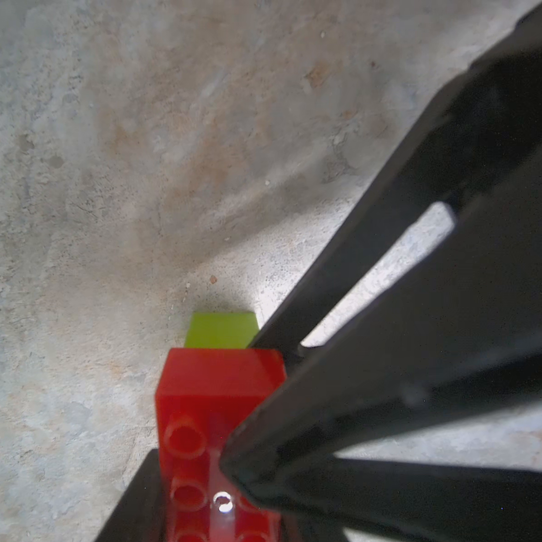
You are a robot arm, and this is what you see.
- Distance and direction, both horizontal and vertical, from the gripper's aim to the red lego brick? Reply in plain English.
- Lining the jaws up with the red lego brick requires a translation of 0.003 metres to the left and 0.037 metres up.
